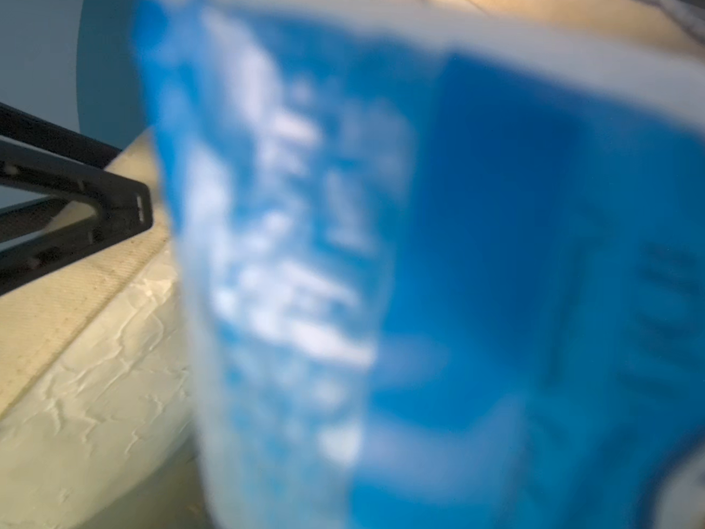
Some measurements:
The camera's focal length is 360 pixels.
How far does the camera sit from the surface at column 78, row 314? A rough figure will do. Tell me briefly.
Roughly 6in.
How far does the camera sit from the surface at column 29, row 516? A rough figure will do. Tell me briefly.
Roughly 7in.
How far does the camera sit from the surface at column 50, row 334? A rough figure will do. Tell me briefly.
Roughly 6in.
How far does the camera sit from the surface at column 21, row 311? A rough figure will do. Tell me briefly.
Roughly 6in.
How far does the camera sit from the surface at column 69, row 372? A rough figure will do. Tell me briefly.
Roughly 6in.
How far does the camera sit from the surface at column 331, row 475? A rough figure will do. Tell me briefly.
Roughly 3in.
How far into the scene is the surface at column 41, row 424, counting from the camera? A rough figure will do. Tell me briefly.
The surface at column 41, row 424 sits about 6in away.
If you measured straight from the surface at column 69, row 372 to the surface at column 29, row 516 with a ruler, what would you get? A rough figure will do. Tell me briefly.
They're about 3in apart.
